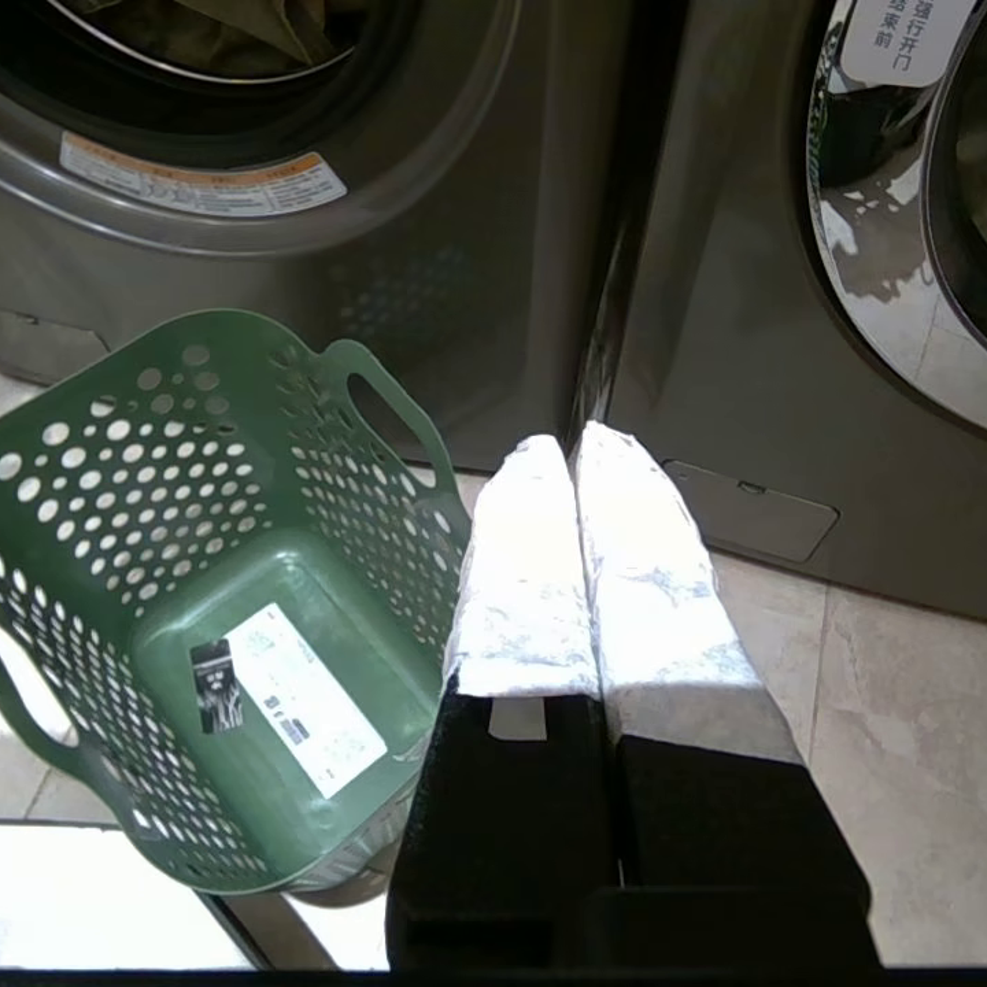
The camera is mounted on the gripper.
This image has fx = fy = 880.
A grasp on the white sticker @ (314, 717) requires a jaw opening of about 7.3 centimeters.
